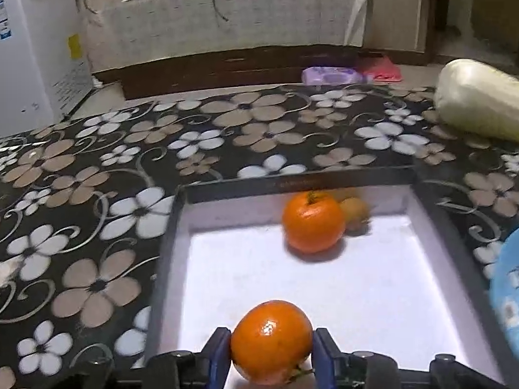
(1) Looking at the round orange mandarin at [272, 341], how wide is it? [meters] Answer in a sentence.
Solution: The round orange mandarin at [272, 341] is approximately 0.037 m in width.
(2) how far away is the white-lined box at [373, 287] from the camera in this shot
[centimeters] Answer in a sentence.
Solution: The white-lined box at [373, 287] appears at a camera distance of 23.5 cm.
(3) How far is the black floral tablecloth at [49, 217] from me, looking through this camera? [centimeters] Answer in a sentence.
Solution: The black floral tablecloth at [49, 217] is at a depth of 31.2 cm.
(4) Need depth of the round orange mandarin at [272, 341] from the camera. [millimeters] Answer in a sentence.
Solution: The distance from the camera to the round orange mandarin at [272, 341] is 142 mm.
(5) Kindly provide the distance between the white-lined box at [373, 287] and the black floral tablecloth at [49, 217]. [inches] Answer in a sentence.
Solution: The straight-line distance between the white-lined box at [373, 287] and the black floral tablecloth at [49, 217] is 11.7 in.
